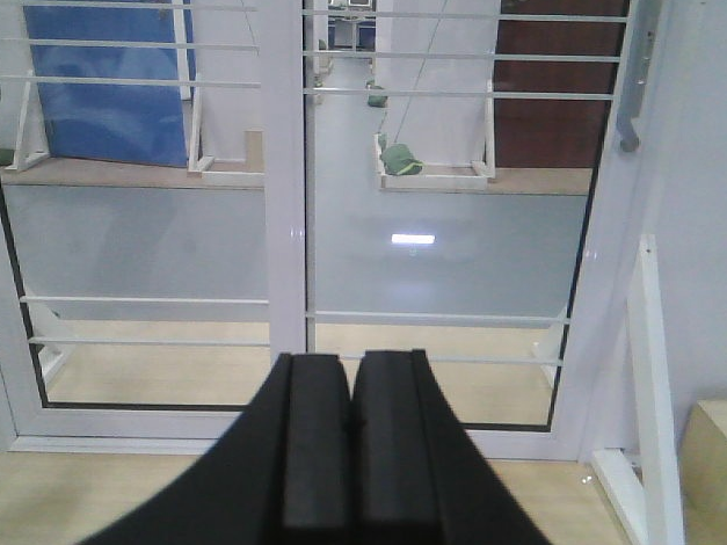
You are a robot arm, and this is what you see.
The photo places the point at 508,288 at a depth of 1202 millimeters.
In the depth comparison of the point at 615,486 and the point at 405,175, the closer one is the point at 405,175.
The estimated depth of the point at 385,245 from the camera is 1161 millimeters.
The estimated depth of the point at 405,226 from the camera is 1144 millimeters.
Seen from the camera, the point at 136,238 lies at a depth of 1167 millimeters.
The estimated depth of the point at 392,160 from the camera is 1089 millimeters.
